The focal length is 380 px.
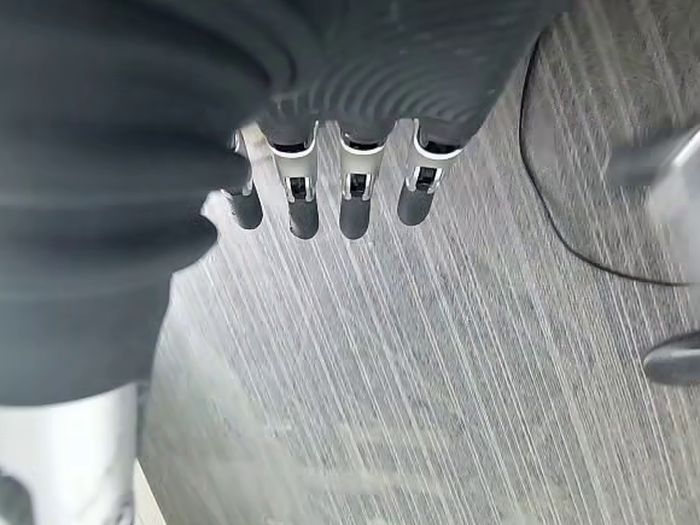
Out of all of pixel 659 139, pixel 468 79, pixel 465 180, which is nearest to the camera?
pixel 468 79

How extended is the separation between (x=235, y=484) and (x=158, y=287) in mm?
1559

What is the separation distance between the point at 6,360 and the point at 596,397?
72.4 centimetres

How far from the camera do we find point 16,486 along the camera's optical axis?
0.04 m

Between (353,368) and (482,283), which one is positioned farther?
(353,368)

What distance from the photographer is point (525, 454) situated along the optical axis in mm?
684

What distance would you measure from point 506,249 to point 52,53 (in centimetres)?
65.3

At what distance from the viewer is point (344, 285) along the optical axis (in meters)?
0.83

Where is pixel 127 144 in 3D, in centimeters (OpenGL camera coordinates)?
(-2.4, 1.2, -4.0)

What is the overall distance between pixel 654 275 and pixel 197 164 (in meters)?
0.64

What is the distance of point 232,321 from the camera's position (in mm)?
1107

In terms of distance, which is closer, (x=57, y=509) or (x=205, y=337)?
(x=57, y=509)

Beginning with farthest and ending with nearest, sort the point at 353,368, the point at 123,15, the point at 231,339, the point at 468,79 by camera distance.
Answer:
the point at 231,339
the point at 353,368
the point at 468,79
the point at 123,15

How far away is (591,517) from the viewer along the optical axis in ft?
2.10

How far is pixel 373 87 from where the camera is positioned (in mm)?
68

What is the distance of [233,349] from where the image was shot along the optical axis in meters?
1.14

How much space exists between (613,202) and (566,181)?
0.207ft

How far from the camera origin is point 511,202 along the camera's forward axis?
607mm

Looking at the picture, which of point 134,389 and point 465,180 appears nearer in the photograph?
point 134,389

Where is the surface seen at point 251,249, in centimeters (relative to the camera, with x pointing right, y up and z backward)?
(-25.6, 3.4, -98.0)

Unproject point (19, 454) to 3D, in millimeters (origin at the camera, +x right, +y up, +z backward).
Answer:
(-39, -23, -41)

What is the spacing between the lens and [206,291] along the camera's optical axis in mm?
1148
